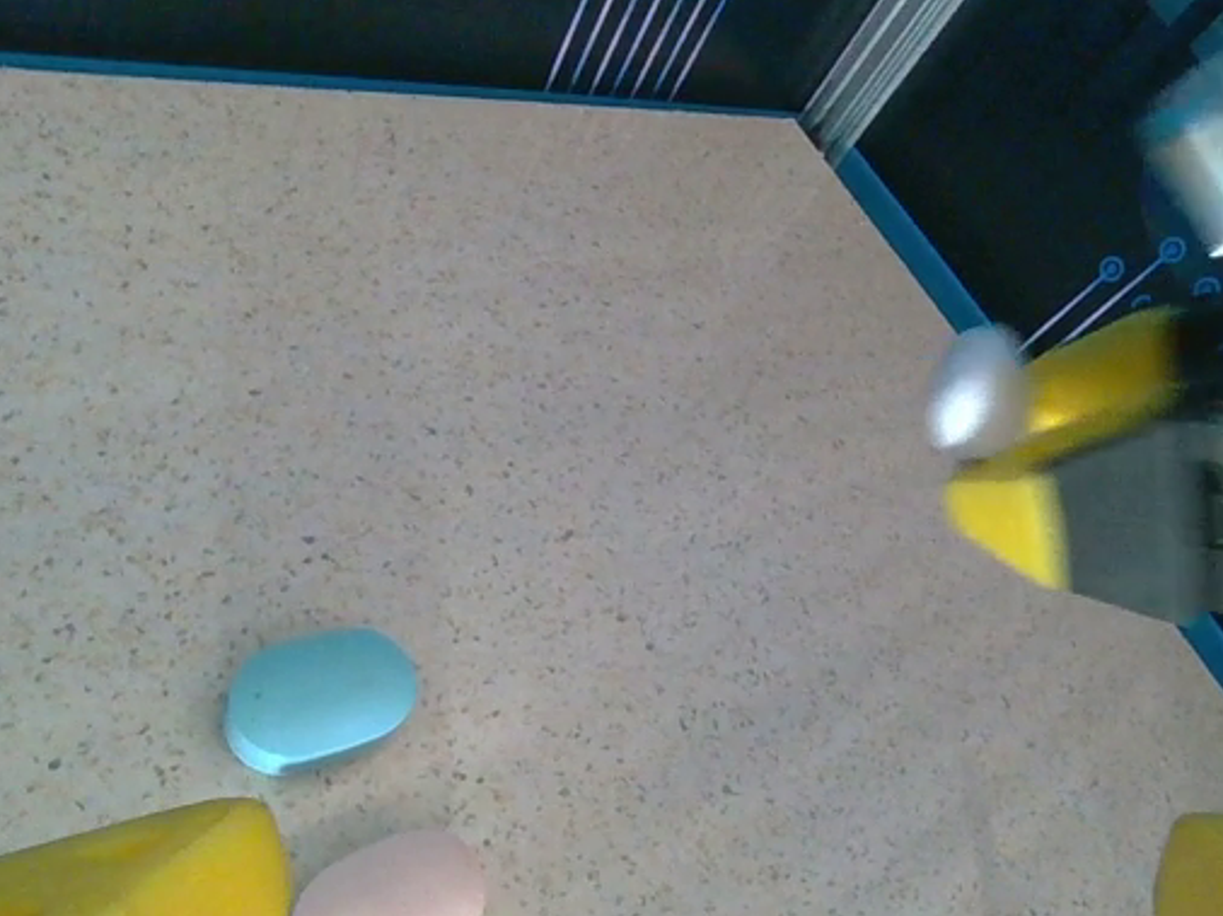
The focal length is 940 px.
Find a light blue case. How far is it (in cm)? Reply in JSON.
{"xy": [315, 697], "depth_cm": 29.9}
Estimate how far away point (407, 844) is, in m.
0.291
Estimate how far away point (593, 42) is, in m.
0.604
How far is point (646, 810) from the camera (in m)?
0.364
